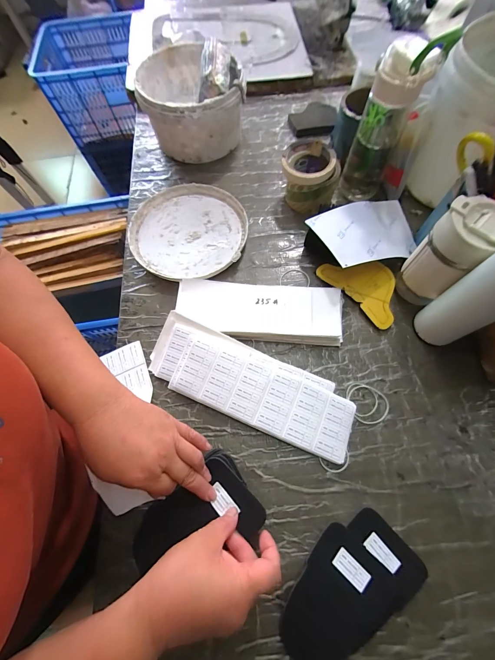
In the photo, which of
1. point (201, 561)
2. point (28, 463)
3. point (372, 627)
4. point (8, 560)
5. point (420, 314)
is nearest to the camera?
point (8, 560)

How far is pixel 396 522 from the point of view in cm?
34.1

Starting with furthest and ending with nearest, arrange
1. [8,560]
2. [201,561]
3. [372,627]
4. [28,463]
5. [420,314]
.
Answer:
[420,314] → [372,627] → [201,561] → [28,463] → [8,560]

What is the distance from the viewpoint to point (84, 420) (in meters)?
0.26

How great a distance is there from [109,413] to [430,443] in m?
0.40

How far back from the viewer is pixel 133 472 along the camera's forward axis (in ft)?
0.85

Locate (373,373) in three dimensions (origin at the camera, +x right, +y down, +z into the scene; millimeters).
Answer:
(189, 66, 410)

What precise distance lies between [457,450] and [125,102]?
160.0 cm

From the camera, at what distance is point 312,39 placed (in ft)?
2.36

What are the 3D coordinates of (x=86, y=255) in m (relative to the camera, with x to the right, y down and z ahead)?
(-0.438, -0.201, 0.740)

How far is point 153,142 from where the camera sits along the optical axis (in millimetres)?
606

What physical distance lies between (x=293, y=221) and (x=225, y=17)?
704mm

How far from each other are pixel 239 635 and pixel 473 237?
529 mm

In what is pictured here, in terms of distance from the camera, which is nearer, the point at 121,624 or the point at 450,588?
the point at 121,624

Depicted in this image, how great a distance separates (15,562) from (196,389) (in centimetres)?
23.8

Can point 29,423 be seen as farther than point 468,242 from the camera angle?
No

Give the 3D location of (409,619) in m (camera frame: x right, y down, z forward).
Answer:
(0.182, 0.325, 0.306)

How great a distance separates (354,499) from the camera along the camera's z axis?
35.1 cm

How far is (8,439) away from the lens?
19.0cm

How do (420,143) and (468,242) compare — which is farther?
(420,143)

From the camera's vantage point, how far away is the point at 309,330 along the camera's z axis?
1.340 feet

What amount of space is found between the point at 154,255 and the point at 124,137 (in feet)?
3.85

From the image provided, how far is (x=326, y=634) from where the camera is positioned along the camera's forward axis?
0.987ft
